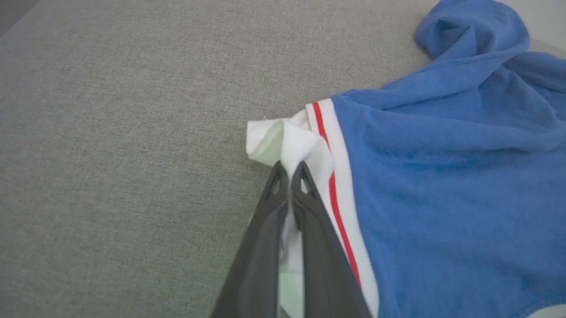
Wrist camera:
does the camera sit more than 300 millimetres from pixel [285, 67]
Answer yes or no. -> no
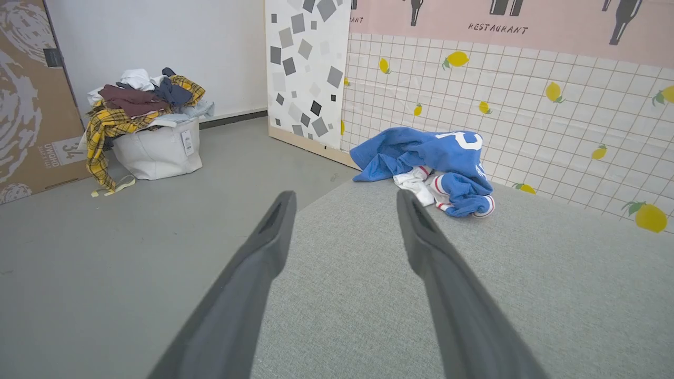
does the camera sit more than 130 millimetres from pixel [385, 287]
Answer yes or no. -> yes
